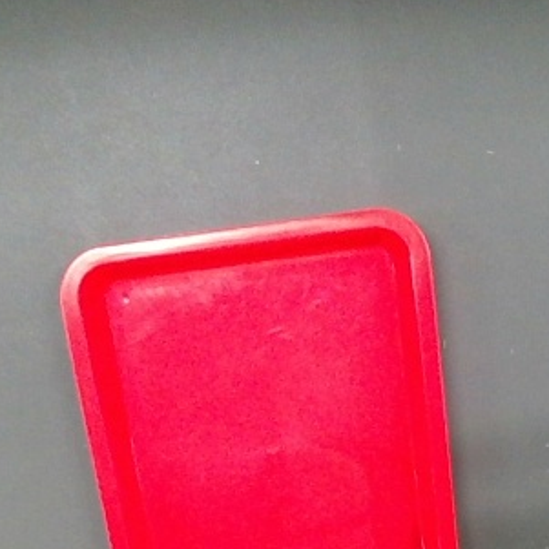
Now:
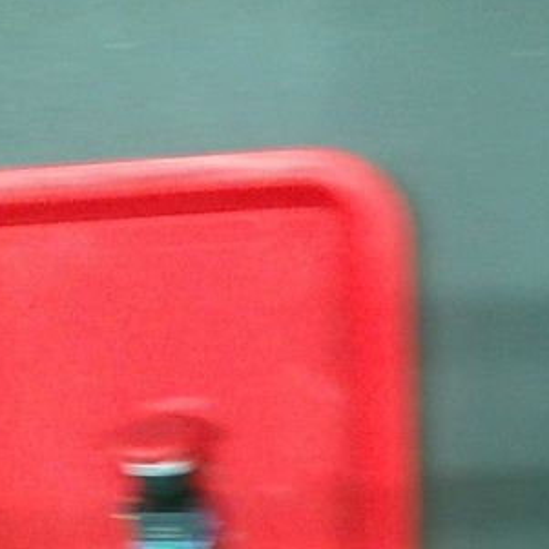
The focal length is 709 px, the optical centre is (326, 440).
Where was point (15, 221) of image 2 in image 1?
[183, 268]
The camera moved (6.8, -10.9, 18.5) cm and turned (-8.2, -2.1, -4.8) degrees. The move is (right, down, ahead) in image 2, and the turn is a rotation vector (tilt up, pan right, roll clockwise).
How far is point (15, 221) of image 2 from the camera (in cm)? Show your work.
Same point in image 1: (183, 268)
Lens distortion: small
Corrected for the turn = (183, 268) rotated by (8.2, 2.1, 4.8) degrees = (224, 147)
Parallax in x = 224 - 15 = 209 px
Pixels from centre = 224 - 326 = -102 px
Depth = (focal length × move right - pixels from centre × move ahead) / parallax = (709 × 6.8 - (-102) × 18.5) / 209 = (4821.2 - (-1887)) / 209 = 6708.2 / 209 = 32.1 cm
